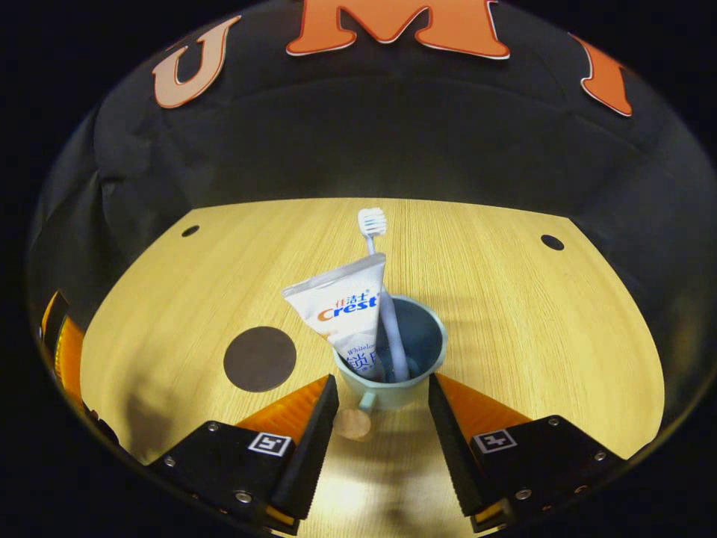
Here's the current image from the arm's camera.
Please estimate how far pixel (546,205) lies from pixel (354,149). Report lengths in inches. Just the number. 17.3
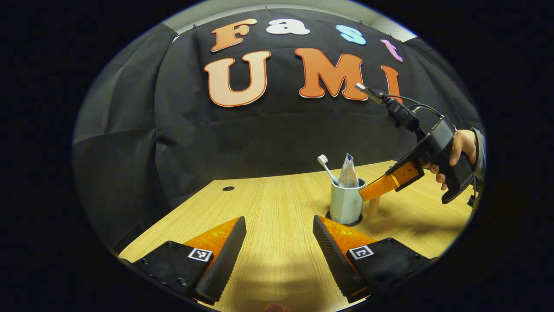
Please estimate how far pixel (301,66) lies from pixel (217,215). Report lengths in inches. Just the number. 28.2
